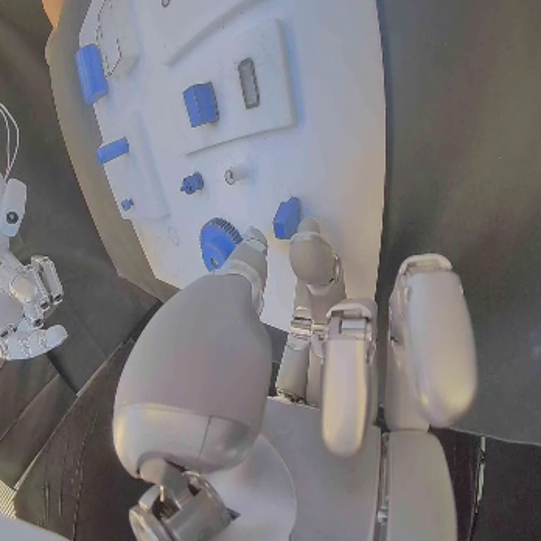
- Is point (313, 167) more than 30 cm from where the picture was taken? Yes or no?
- No
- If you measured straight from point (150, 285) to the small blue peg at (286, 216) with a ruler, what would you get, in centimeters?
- 45.1 cm
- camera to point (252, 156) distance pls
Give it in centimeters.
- 14.4 cm
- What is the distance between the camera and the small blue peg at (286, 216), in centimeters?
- 13.6 cm
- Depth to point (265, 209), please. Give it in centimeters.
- 16.5 cm
